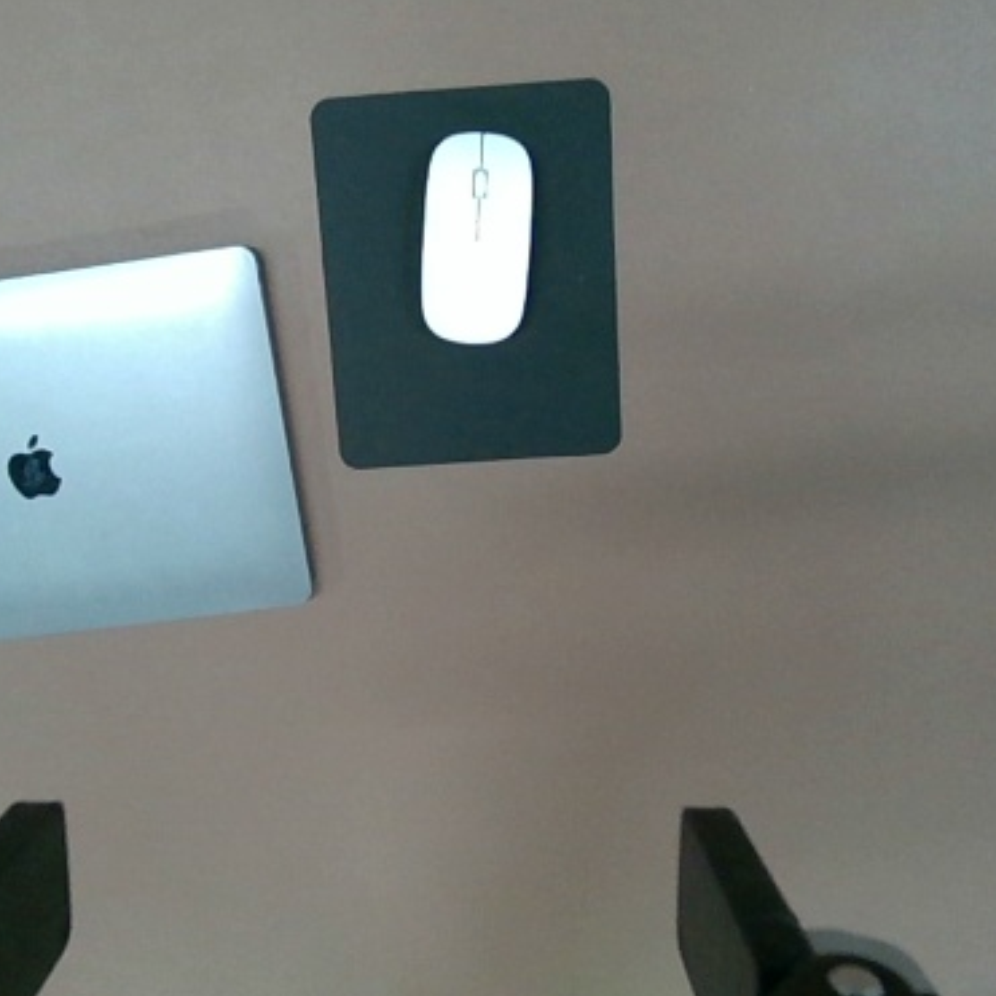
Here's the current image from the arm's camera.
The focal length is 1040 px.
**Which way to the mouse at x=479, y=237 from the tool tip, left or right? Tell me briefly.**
Hmm, right.

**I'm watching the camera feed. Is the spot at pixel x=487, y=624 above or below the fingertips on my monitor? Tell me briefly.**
The spot at pixel x=487, y=624 appears above the fingertips in the picture.

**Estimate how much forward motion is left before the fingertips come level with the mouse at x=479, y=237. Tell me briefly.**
Still 16.6 inches.

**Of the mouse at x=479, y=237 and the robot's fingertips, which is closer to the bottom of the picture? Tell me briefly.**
The robot's fingertips are closer to the bottom edge than the mouse at x=479, y=237.

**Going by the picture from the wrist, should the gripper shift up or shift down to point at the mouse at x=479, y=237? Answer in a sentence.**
It's up.

